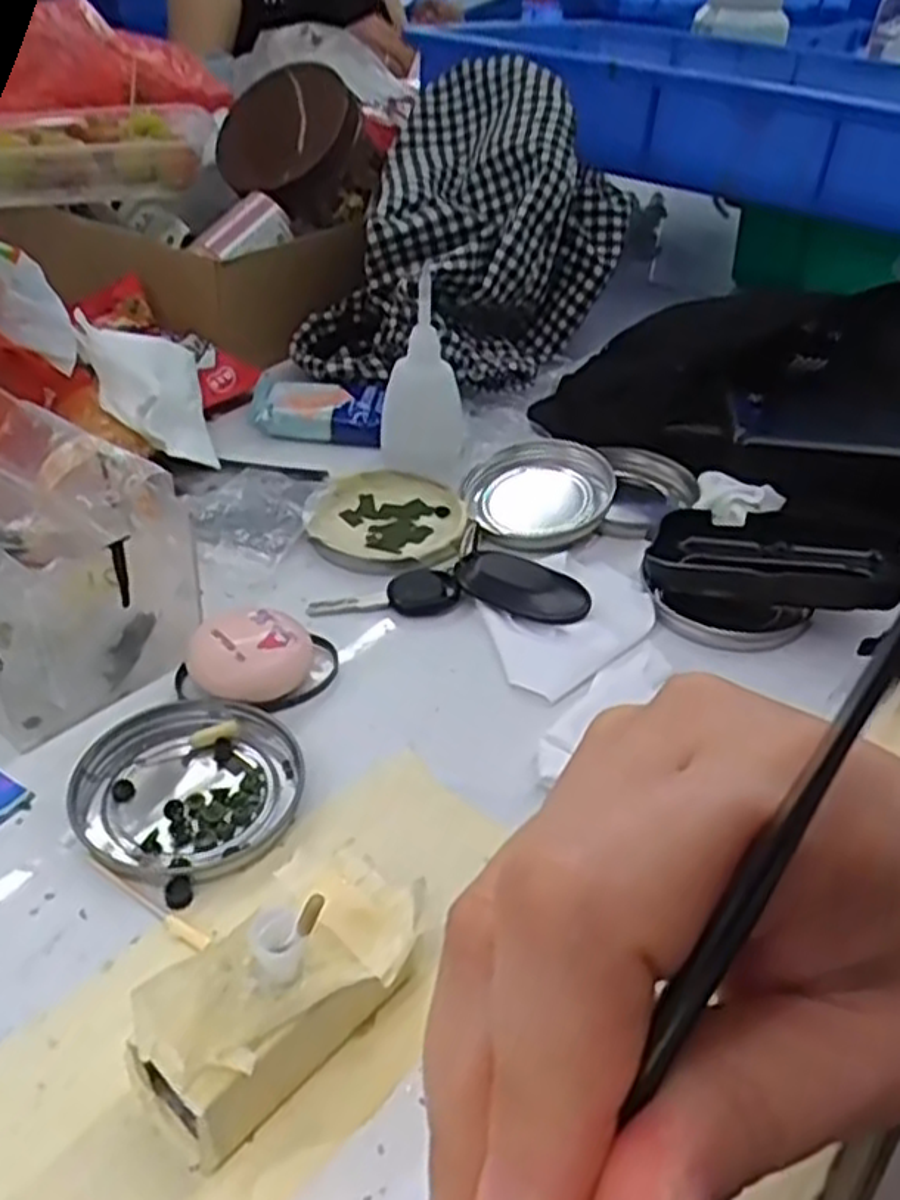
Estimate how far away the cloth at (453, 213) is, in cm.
61.5
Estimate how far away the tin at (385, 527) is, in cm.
48.3
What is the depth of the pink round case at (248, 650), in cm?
38.5
